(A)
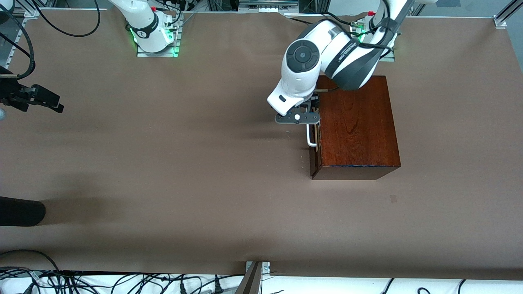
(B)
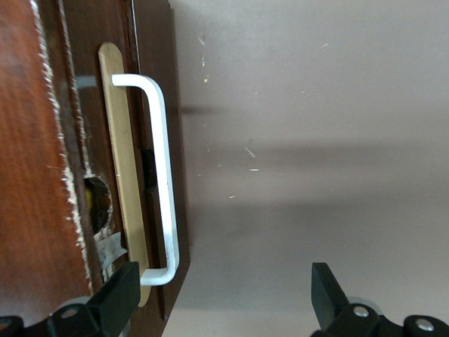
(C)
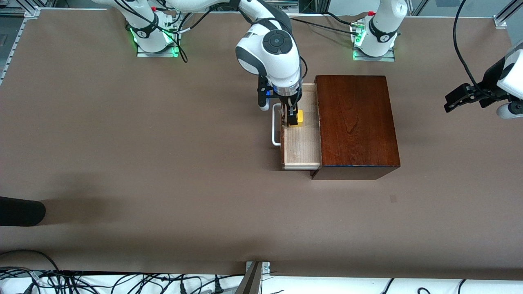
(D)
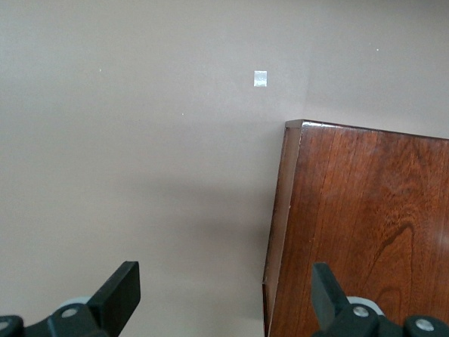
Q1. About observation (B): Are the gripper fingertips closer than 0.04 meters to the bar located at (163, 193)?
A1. No.

